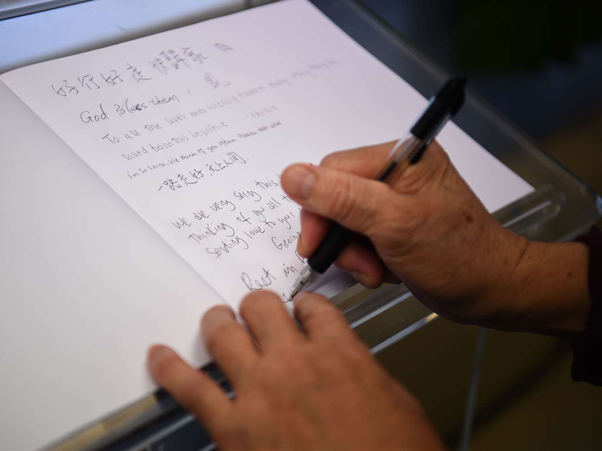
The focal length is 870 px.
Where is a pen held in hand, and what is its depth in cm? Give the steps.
Pixel: (389, 173)
Endpoints: (290, 297), (464, 78)
Size in pixels = √((464 - 290)² + (297 - 78)²) = 280 px
Physical size ≈ 13.4 cm
Depth = focal length · physical size / size in pixels = 870 · 13.4 / 280 = 41.6 cm
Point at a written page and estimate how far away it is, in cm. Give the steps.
Pixel: (233, 129)
Endpoints: (4, 79), (530, 187)
Size in pixels = √((530 - 4)² + (187 - 79)²) = 537 px
Physical size ≈ 30.6 cm
Depth = focal length · physical size / size in pixels = 870 · 30.6 / 537 = 49.6 cm
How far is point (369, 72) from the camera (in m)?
0.55
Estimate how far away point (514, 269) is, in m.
0.46
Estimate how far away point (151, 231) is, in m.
0.43
